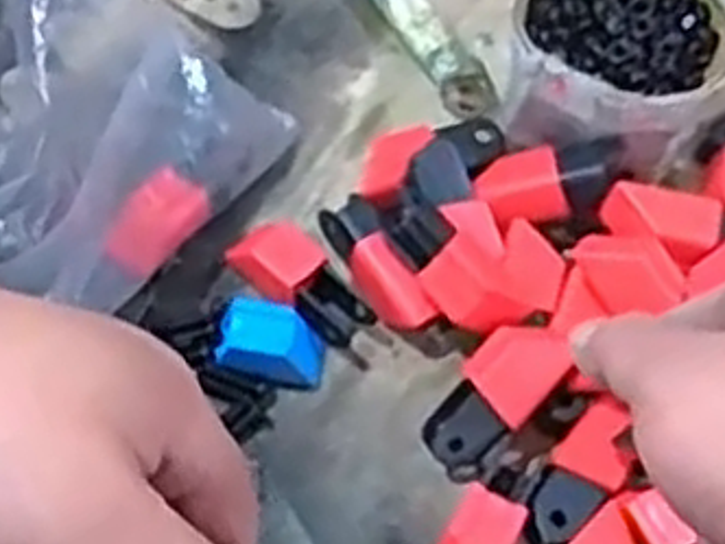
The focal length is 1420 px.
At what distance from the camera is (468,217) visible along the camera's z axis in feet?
2.416

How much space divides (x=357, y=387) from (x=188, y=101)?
0.179m

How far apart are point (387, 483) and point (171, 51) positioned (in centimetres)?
25.4

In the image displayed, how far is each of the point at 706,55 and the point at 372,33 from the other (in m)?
0.186

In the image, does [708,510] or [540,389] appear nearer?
[708,510]

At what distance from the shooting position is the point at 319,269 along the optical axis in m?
0.735

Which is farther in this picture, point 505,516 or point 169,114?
point 169,114

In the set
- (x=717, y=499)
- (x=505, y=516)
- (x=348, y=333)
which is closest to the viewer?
(x=717, y=499)

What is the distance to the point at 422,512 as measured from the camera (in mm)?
704

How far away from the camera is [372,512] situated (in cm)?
69.5

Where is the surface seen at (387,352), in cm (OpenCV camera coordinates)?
(1.3, 4.2, 74.5)

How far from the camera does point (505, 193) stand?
77.2 cm

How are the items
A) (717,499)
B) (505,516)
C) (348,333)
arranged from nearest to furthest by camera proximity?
(717,499) → (505,516) → (348,333)

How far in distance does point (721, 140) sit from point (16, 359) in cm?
60.1

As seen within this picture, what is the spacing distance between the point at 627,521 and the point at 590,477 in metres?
0.028

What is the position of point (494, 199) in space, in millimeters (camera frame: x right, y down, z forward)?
(69, -38, 771)

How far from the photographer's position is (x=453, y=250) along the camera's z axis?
71.2 centimetres

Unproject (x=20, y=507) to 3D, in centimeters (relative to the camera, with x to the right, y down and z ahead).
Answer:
(-7.0, 4.8, 28.5)

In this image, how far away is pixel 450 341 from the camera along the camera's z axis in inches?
29.68

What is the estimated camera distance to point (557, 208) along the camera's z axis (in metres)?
0.773

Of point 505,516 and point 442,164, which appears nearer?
point 505,516

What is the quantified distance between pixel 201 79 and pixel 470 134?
0.494 feet

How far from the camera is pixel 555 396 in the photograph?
2.374 ft
